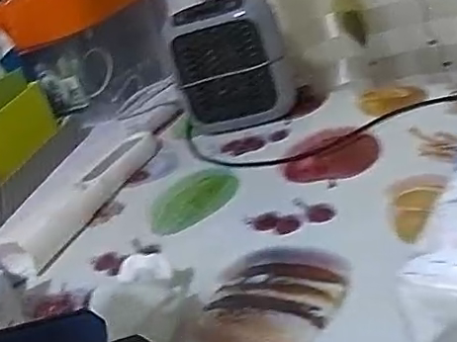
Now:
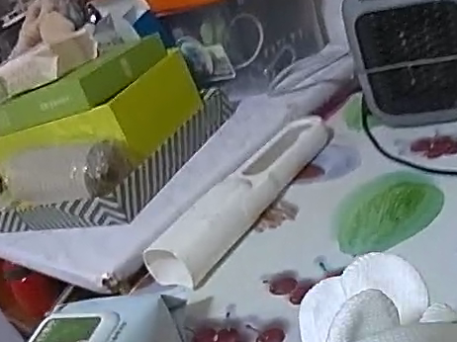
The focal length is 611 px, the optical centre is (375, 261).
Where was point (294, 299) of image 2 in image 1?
[112, 272]
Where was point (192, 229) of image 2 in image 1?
[34, 224]
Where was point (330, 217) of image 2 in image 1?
[147, 209]
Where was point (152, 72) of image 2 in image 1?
[14, 102]
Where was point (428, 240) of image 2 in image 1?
[222, 217]
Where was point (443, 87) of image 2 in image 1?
[248, 95]
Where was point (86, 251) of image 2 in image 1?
out of view
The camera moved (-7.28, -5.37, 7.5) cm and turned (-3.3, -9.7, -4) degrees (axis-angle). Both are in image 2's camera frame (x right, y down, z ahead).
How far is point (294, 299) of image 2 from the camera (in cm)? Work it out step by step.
In image 1: (112, 272)
Lens distortion: too large to triangulate
Depth: about 39.1 cm
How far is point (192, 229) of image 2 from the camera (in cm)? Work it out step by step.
In image 1: (34, 224)
Lens distortion: too large to triangulate
Depth: about 42.8 cm
